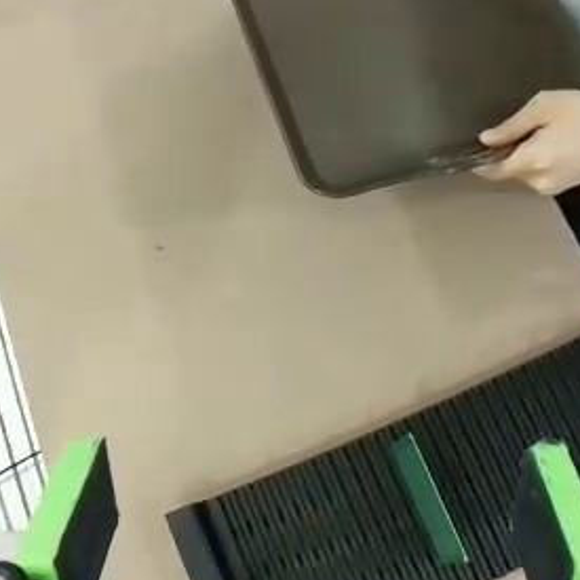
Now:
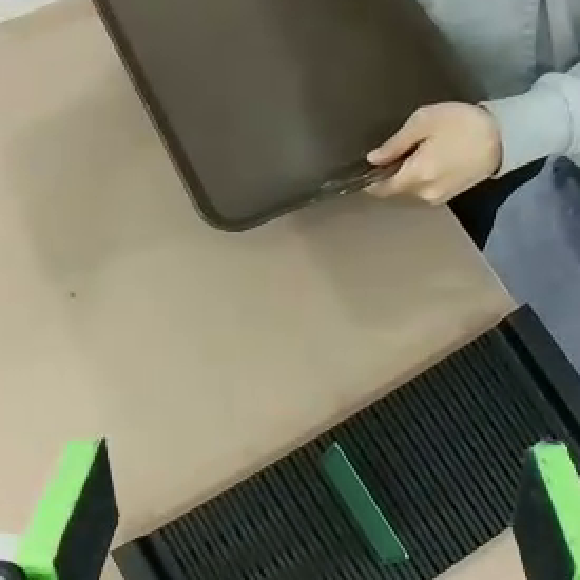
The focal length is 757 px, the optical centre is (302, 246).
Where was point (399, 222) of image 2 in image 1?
[505, 209]
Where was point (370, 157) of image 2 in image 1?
[483, 137]
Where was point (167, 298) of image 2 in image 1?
[256, 262]
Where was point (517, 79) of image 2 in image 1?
out of view
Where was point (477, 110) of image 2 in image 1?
out of view
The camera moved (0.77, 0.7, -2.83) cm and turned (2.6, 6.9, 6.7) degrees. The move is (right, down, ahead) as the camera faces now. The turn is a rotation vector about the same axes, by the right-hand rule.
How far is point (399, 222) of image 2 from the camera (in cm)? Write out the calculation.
Same point in image 1: (505, 209)
Lens distortion: small
Without the rotation = (505, 209) rotated by (-2.6, -6.9, -6.7) degrees = (406, 226)
Disparity in x = 406 - 399 = 7 px, too small to triangulate
Depth by eye ≈ 83.2 cm
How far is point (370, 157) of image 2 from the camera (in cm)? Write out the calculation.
Same point in image 1: (483, 137)
Lens distortion: small
Without the rotation = (483, 137) rotated by (-2.6, -6.9, -6.7) degrees = (377, 159)
Disparity in x = 377 - 370 = 7 px, too small to triangulate
Depth by eye ≈ 63.7 cm
